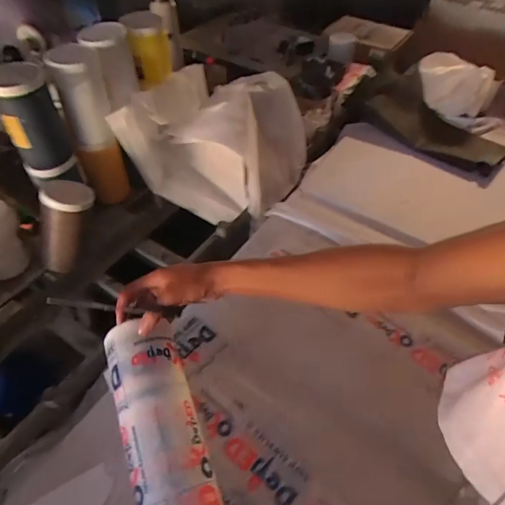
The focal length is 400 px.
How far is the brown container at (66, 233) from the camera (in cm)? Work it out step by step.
Edges: (65, 180), (65, 273)
Physical span ≈ 18.8 cm
Span in pixels = 273 − 180 = 93 px
Distance from the camera = focal length × physical span / span in pixels = 400 × 18.8 / 93 = 80.9 cm
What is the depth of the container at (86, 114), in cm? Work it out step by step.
Edges: (63, 44), (120, 202)
Physical span ≈ 34.6 cm
Span in pixels = √((120 − 63)² + (202 − 44)²) = 168 px
Distance from the camera = focal length × physical span / span in pixels = 400 × 34.6 / 168 = 82.4 cm
